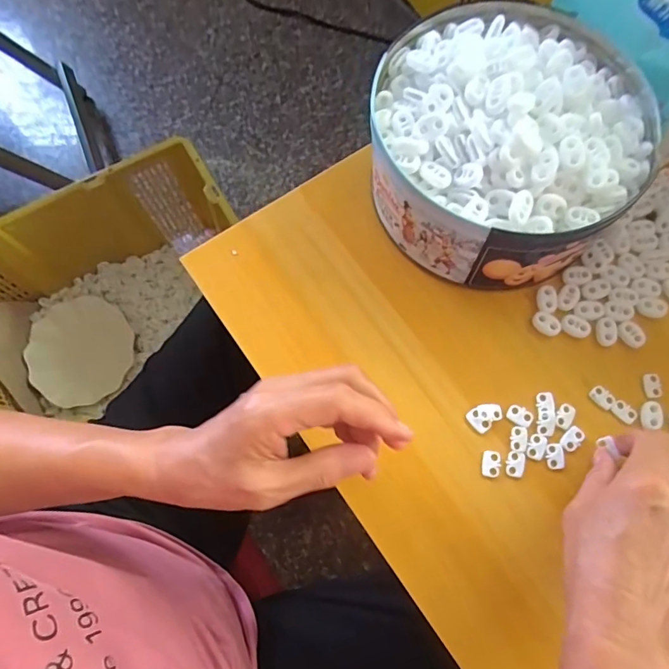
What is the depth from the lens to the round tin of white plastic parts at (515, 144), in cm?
34.2
